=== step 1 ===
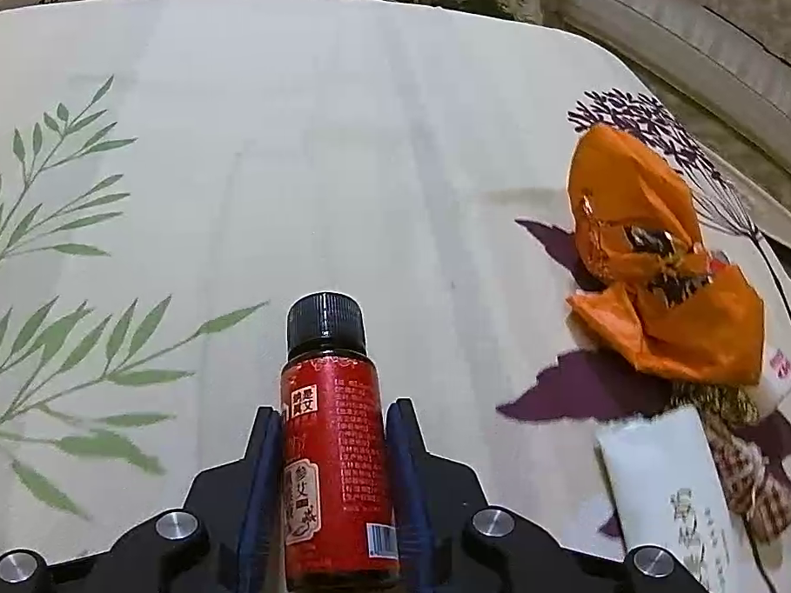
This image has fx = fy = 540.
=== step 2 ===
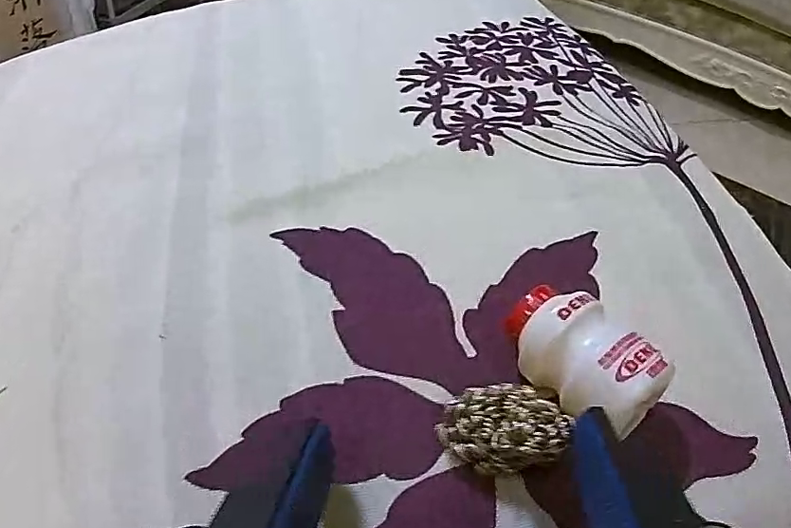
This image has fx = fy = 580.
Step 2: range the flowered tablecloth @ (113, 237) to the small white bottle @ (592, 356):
15.4 centimetres.
